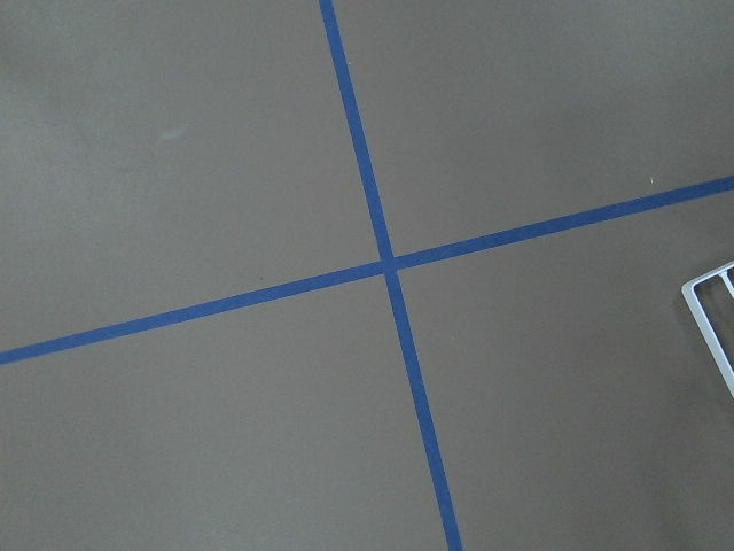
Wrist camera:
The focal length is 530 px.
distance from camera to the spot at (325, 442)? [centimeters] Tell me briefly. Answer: Measured from the camera, the spot at (325, 442) is 40.0 cm away.
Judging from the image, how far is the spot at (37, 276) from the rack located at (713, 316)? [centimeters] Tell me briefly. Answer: As the crow flies, the spot at (37, 276) to the rack located at (713, 316) is 51.5 cm.
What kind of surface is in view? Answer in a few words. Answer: A flat, grey-brown surface
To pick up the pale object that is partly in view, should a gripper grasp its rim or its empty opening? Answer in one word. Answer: Rim
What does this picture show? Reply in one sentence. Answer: A plain grey-brown surface is divided by two crossing blue lines, with part of a pale, open-framed object visible at the right edge.
